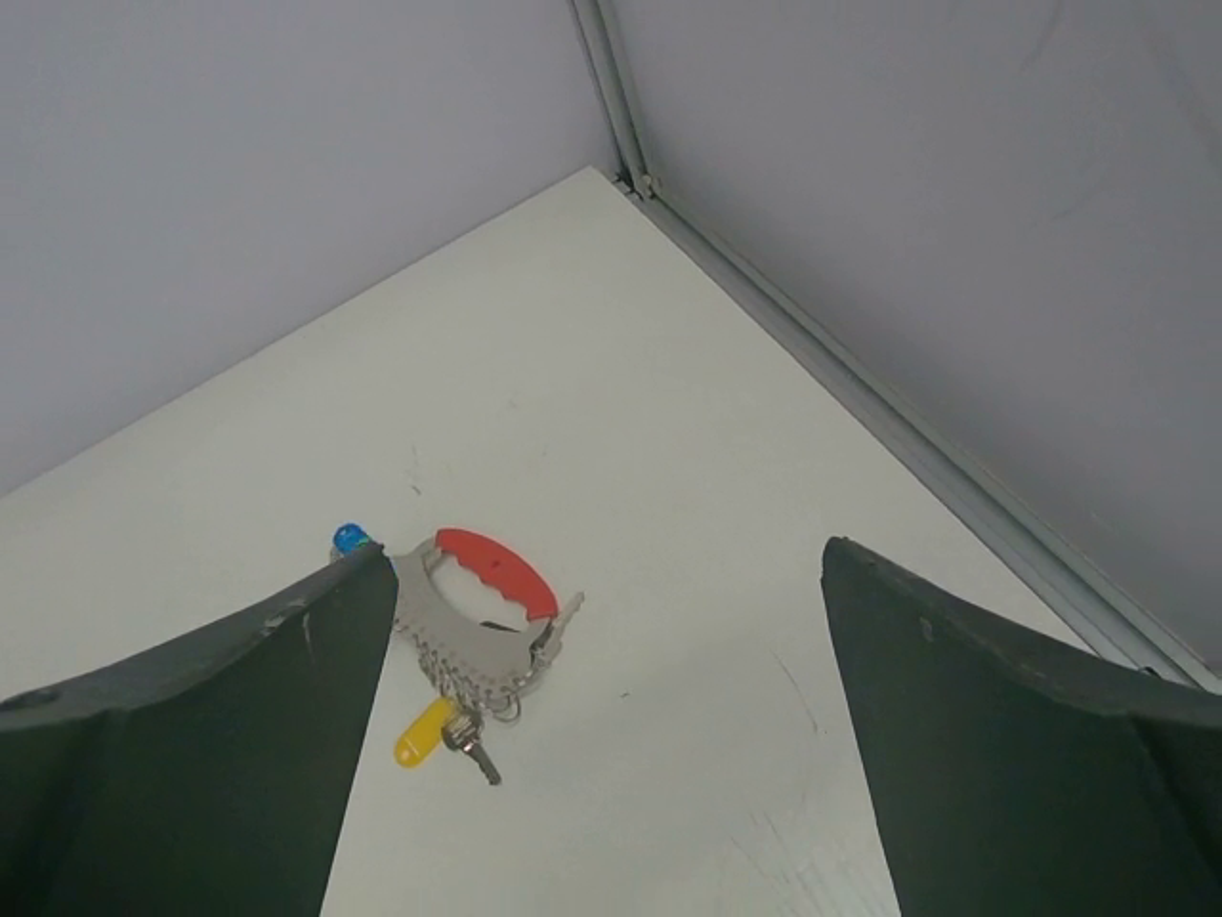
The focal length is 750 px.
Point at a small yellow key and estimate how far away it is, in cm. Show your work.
Pixel: (422, 736)
Opposite edges: (399, 762), (453, 703)
Size in the image = sqrt((453 - 399)^2 + (762 - 703)^2) = 80 px
Real size ≈ 4.6 cm
Depth = focal length * real size / size in the image = 750 * 4.6 / 80 = 43.1 cm
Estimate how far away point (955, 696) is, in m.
0.092
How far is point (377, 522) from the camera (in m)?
0.564
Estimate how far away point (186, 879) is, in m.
0.078
